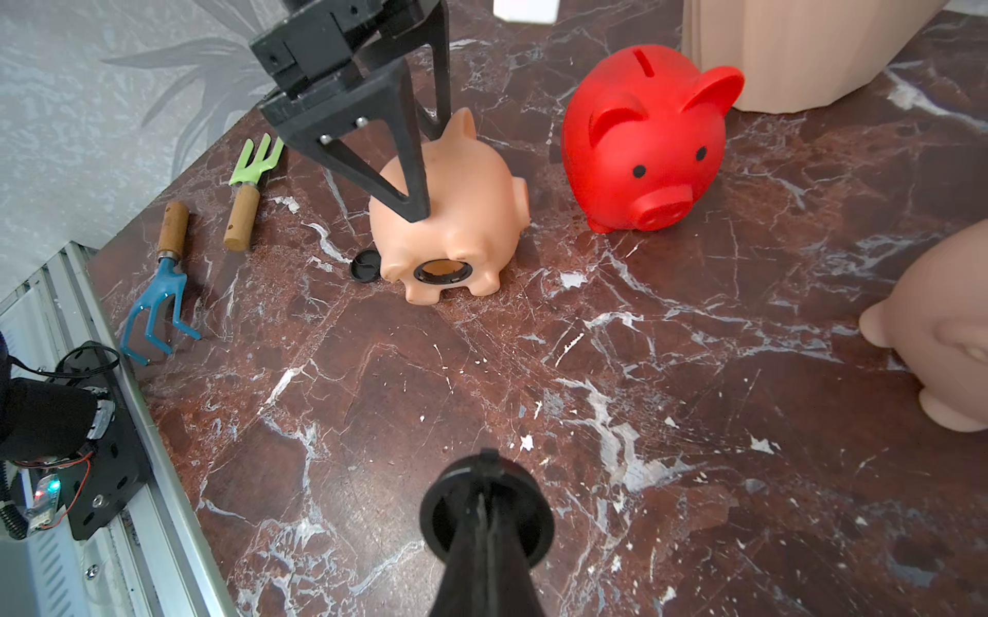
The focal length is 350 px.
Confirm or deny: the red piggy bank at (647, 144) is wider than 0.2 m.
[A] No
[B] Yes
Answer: A
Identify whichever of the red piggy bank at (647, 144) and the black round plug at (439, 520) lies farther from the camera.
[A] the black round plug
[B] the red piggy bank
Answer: B
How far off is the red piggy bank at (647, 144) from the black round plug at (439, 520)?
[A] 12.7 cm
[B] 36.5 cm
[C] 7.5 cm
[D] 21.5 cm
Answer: D
